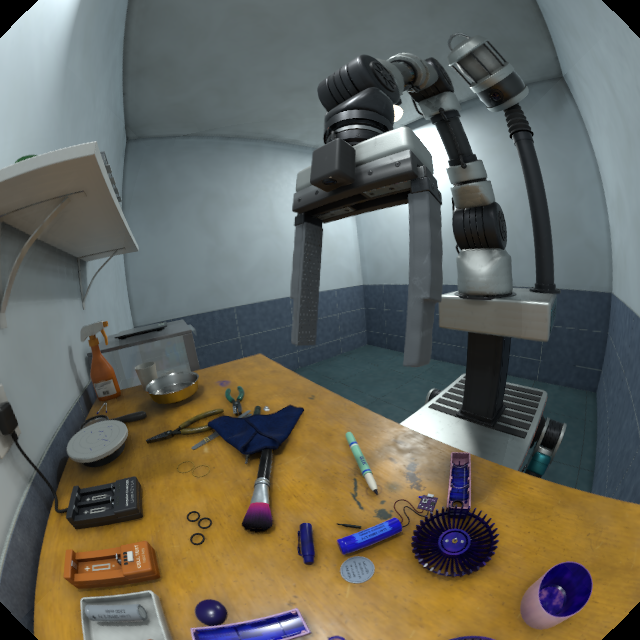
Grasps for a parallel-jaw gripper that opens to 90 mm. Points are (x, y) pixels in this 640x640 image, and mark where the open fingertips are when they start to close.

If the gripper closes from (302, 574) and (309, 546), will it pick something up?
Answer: No

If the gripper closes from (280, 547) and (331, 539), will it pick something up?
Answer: Yes

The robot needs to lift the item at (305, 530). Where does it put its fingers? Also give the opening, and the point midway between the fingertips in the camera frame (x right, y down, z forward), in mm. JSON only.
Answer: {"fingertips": [[286, 546], [325, 543]], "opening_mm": 40, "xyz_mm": [-15, 229, 189]}

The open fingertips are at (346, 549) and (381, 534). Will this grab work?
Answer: No

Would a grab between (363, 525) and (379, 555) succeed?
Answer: Yes

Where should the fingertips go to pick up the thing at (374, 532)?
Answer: [[362, 527], [378, 553]]

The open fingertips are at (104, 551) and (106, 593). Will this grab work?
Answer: Yes

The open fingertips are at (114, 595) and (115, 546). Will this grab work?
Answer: Yes

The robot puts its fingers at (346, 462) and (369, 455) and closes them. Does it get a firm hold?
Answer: Yes

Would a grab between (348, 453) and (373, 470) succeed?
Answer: No

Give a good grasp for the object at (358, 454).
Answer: [[348, 465], [372, 459]]

